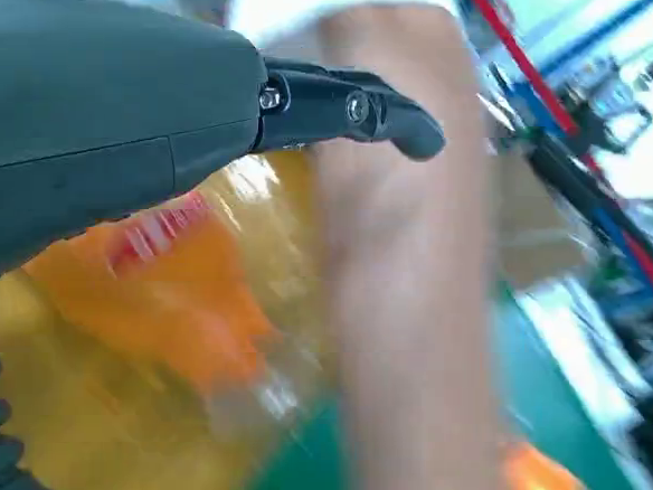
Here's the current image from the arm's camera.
1. Tell me whether pixel 218,473 is closer to the camera than pixel 528,162. True or false?
True
2. At what distance from the camera does pixel 284,446 appear? I need it in mm.
296 millimeters
3. Tell me the distance between the camera and pixel 542,467. I need it in mm.
398 millimeters
4. Estimate the real-world distance between pixel 259,481 and pixel 542,467. I need it in mm.
257 millimeters
5. Give me the depth of pixel 259,481. I need it in mm.
271 millimeters
6. How far away does pixel 552,238 sit from the point where this was shot? I need it in mm.
721 millimeters
7. Estimate depth: pixel 541,269. I need it in mm.
735 millimeters
